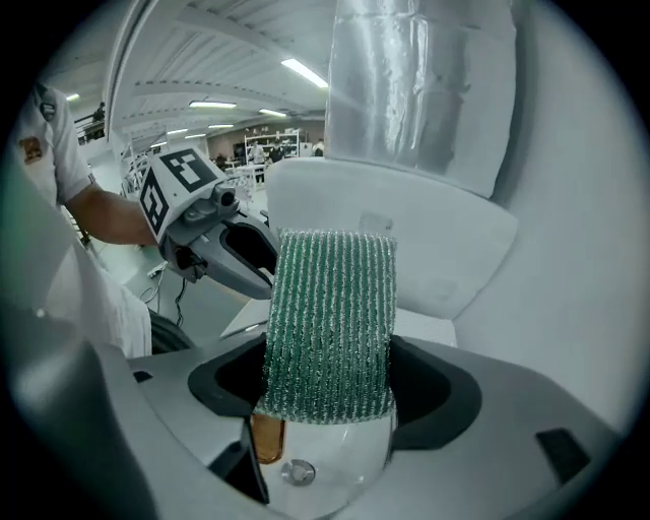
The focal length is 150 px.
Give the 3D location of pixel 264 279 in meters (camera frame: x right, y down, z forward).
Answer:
(-0.067, 0.021, 0.154)

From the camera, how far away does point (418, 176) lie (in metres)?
0.208

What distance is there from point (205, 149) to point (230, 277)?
303.35 inches

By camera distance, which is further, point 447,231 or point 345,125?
point 345,125

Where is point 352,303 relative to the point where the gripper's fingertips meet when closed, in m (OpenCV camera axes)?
(0.021, -0.028, -0.021)

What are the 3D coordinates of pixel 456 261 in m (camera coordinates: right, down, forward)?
(0.237, 0.002, 0.235)

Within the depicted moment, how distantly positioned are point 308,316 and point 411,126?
1.120 feet

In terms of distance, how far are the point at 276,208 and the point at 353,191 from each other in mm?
182

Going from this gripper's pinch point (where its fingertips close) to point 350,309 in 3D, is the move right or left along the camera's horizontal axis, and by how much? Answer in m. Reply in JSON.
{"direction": "right", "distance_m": 0.020}

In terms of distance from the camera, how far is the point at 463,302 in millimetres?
264

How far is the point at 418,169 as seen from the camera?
24.3 centimetres

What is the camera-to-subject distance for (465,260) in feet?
0.740

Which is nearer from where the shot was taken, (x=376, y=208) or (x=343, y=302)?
(x=343, y=302)

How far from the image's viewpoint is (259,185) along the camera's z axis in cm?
367.9

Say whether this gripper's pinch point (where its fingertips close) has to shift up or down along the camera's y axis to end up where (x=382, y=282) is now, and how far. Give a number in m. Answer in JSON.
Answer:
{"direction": "up", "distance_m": 0.039}

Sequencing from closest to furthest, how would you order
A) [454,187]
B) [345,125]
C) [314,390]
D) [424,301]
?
[314,390], [454,187], [345,125], [424,301]

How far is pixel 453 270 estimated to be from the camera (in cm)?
24.6

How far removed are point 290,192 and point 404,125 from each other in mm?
256

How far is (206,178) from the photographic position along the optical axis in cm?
12.8

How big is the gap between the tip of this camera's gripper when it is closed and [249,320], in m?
0.200

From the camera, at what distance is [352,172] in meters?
0.237

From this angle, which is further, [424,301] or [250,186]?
[250,186]

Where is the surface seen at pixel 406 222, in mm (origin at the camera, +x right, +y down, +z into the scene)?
(134, -64, 241)

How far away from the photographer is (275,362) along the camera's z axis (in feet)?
0.233

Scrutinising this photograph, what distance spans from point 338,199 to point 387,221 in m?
0.096

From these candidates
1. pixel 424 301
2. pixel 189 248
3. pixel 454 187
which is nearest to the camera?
pixel 189 248

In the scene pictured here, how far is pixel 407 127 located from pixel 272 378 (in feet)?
1.250
